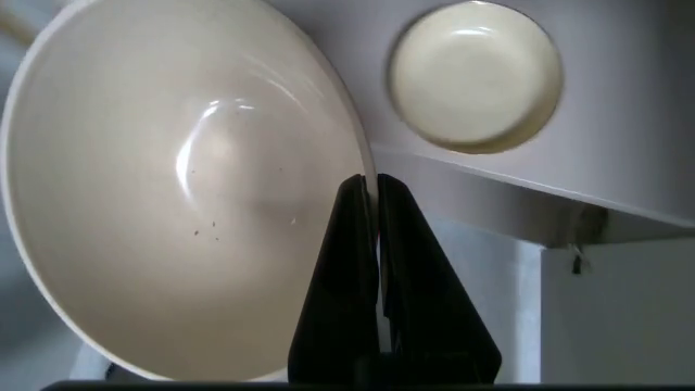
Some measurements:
1. how much further is the small dish near 476,74 than the surface at 162,118 from the cam
Measure in mm. Roughly is fine. Leave out the unit.
160
2. how much further is the surface at 503,274 than the surface at 207,174 from the cam
Measure in mm. Roughly is fine. Leave out the unit.
467
3. how much further is the surface at 545,330 than the surface at 675,158 from the cam
Measure in mm. Roughly is fine. Leave out the unit.
242
4. Does the surface at 668,96 fall at a range of less than 500mm from the camera?
yep
5. what depth is the surface at 559,83 at
Measure in mm. Roughly is fine. Leave out the unit.
324
6. distance the surface at 545,330 and the small dish near 476,74
Measure in mm. Roughly is fine. Leave out the unit.
418
7. Quick check: how far is the surface at 503,274 from the surface at 675,158? Measure in mm. Roughly is fine. Leave out the unit.
401
8. How far is it from the surface at 559,83 over to the surface at 668,96? Measure in mm. Roughly is fine. Leave out the unit.
87
